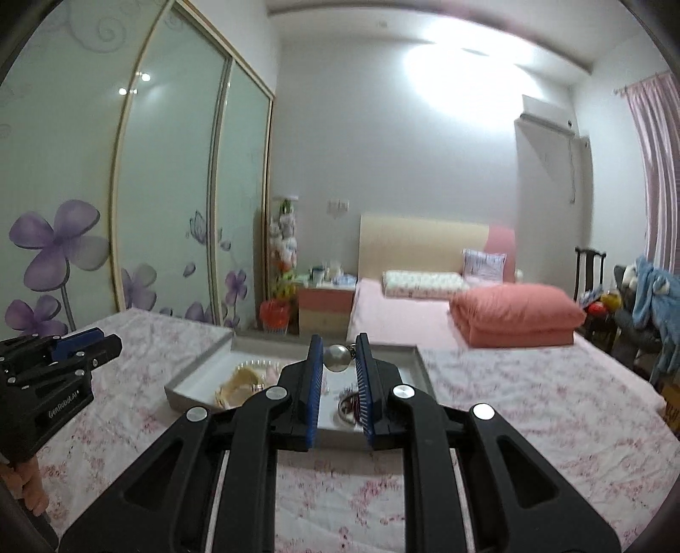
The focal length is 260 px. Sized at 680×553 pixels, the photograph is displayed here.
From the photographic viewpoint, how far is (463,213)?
6.988 feet

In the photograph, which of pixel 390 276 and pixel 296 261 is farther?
pixel 296 261

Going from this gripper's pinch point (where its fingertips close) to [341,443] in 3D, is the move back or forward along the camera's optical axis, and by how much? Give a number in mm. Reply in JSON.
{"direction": "forward", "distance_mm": 96}

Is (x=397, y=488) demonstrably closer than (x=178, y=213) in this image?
Yes

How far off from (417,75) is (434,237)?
1645 mm

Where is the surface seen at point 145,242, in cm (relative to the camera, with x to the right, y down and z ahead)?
(-91.5, -16.0, 97.7)

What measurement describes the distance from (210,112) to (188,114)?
0.788 ft

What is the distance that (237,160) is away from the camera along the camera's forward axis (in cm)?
173.0

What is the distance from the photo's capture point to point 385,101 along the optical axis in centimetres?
203.4

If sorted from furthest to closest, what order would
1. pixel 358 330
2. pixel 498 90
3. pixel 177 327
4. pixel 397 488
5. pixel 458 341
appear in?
pixel 498 90
pixel 358 330
pixel 458 341
pixel 177 327
pixel 397 488

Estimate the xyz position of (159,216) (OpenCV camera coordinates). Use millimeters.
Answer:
(-901, -300, 1061)

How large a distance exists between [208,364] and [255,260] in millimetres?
1961

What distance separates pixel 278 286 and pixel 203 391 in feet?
6.320

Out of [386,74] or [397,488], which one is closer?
[397,488]

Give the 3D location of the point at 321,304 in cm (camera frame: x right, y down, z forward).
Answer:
(-14.5, 22.0, 206.3)

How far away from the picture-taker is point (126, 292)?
0.868 metres

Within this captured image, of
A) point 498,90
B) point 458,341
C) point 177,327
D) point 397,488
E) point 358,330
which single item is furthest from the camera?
point 498,90

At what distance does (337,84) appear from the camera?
205.2 centimetres

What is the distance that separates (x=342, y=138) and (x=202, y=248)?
60.90 inches

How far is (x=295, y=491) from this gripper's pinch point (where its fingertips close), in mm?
167

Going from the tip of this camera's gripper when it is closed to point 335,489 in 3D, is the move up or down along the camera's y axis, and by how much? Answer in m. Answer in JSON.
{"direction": "down", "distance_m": 0.156}

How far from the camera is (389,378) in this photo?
3.49 inches

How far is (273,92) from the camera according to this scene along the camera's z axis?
2094mm

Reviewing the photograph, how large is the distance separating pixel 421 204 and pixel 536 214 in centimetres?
124.3

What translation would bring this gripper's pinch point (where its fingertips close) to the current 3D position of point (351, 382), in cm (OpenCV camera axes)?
(1.5, 11.7, 23.1)

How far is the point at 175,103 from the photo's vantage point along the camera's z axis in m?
0.961

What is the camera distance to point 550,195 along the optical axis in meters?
1.956
